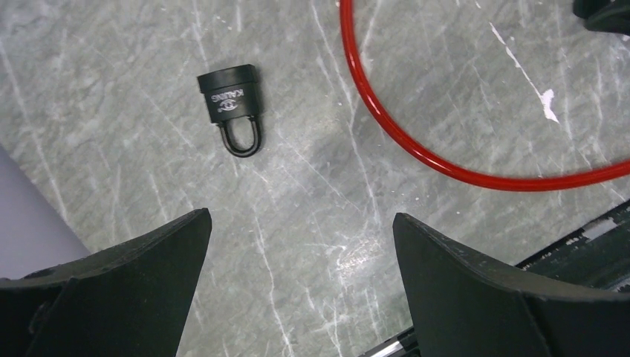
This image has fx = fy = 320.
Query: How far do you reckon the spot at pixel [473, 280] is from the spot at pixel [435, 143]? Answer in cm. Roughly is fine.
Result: Approx. 27 centimetres
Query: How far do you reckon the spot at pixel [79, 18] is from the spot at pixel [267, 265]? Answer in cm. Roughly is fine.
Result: Approx. 34 centimetres
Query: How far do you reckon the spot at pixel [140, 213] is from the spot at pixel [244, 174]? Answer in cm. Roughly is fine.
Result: Approx. 14 centimetres
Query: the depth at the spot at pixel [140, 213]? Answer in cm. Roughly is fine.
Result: Approx. 37 centimetres
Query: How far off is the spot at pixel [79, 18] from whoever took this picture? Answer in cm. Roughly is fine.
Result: Approx. 34 centimetres
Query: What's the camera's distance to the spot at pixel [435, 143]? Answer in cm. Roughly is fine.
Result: Approx. 32 centimetres
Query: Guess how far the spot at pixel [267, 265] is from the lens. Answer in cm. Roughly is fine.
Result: Approx. 37 centimetres
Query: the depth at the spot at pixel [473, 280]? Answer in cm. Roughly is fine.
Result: Approx. 8 centimetres
